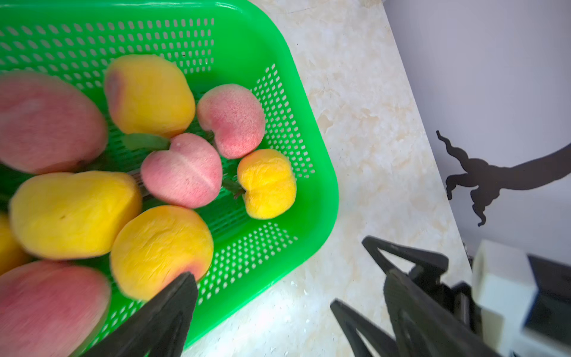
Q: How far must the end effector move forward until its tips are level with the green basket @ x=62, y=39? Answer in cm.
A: 11.1 cm
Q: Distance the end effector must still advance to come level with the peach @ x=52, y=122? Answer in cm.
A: 7.8 cm
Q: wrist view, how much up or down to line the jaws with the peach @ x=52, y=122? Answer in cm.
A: Up: 5.4 cm
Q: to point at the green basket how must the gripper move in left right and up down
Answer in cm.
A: Left: 16.6 cm, up: 10.4 cm
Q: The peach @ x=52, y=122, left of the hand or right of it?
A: Left
